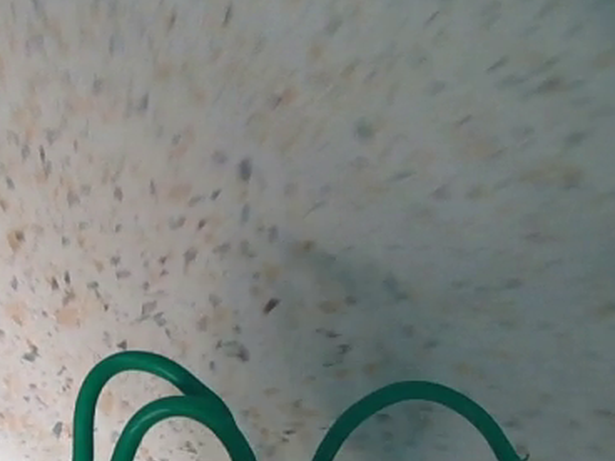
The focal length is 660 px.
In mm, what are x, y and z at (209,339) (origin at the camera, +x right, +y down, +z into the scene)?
(-21, 23, 137)

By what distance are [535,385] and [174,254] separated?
80 millimetres

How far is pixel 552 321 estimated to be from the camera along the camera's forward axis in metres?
0.140

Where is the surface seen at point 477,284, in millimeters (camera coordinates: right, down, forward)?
(35, 11, 140)

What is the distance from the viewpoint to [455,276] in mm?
140

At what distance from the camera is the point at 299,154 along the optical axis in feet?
0.462

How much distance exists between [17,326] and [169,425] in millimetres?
39

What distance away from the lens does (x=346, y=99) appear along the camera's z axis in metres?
0.142

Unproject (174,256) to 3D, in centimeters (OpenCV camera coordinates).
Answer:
(-2.8, 0.6, 13.8)

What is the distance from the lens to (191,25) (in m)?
0.142

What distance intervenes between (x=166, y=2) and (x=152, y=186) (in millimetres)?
40

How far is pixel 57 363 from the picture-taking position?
0.135 metres

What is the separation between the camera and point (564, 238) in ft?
0.464

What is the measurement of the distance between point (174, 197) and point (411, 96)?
0.180ft

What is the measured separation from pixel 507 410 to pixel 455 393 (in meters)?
0.011

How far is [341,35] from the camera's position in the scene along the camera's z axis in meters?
0.143

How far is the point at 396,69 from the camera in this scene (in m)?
0.143

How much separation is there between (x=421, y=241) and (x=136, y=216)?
0.061 meters
